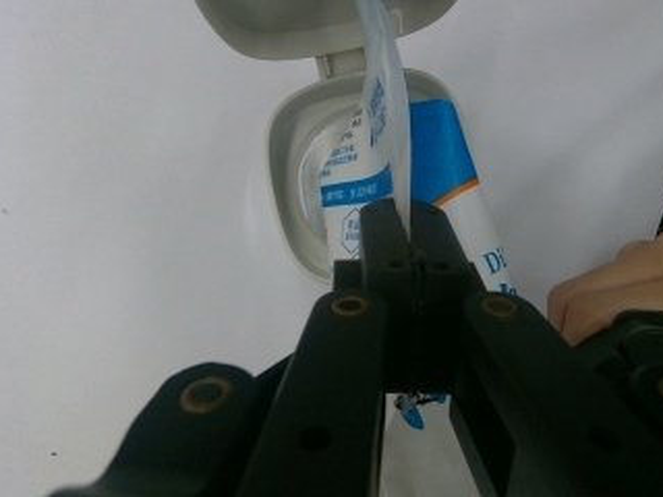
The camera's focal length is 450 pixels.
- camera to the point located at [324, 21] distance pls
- Roughly 14.6 centimetres from the viewpoint.
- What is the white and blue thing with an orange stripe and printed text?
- A printed plastic packet
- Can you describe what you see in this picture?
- Your black gripper is holding a white and blue printed plastic packet over an open light grey container on a white surface, with part of a person's hand at the right.
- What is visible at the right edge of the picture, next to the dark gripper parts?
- Part of a person's hand
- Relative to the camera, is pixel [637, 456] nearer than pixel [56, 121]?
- Yep.
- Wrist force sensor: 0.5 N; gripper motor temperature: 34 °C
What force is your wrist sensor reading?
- 0.5 N
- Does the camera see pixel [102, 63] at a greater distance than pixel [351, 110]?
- Yep.
